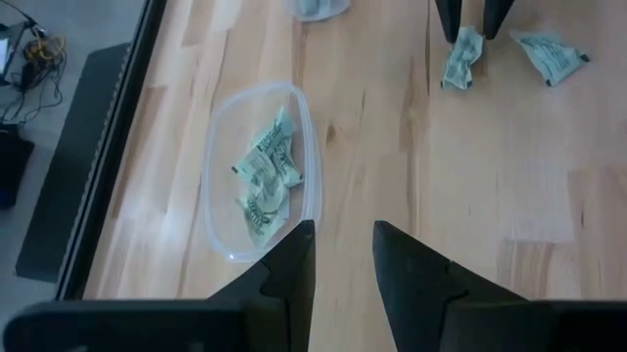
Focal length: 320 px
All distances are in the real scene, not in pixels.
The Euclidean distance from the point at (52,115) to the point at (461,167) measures 2.668 m.
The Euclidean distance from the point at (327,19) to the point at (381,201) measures 0.202 m.
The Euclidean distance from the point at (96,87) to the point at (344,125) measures 2.262 m.
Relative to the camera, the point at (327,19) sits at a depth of 0.326 m.
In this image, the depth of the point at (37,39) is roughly 2.344 m.
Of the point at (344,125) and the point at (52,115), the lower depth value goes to the point at (344,125).
